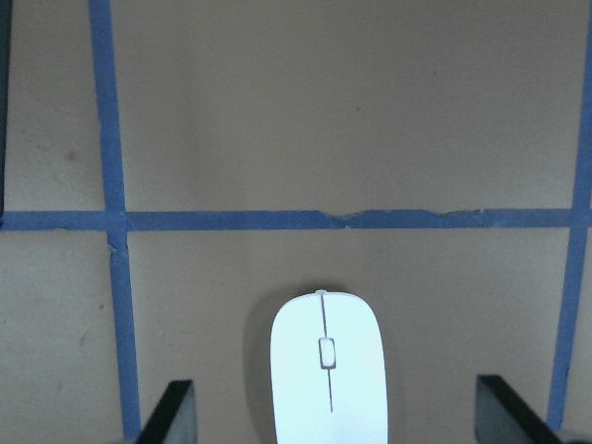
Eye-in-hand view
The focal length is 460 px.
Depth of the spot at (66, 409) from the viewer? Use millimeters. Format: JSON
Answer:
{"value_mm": 252}
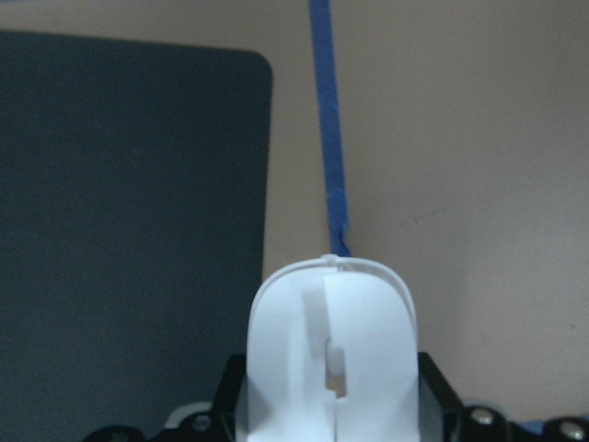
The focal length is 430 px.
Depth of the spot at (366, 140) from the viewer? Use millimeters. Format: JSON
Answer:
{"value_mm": 210}
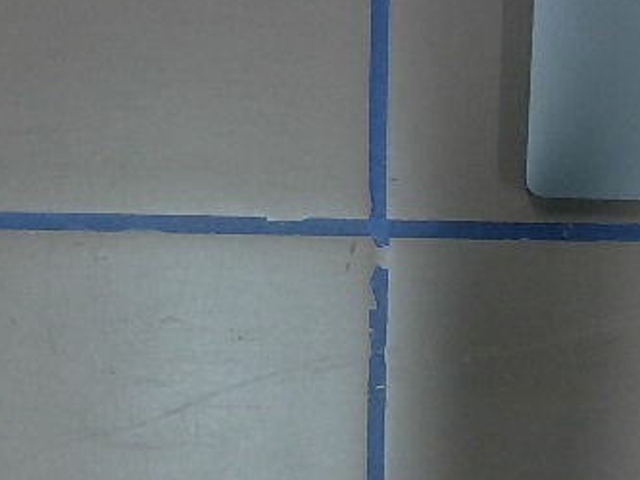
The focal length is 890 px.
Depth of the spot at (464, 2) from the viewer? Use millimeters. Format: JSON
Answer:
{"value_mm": 486}
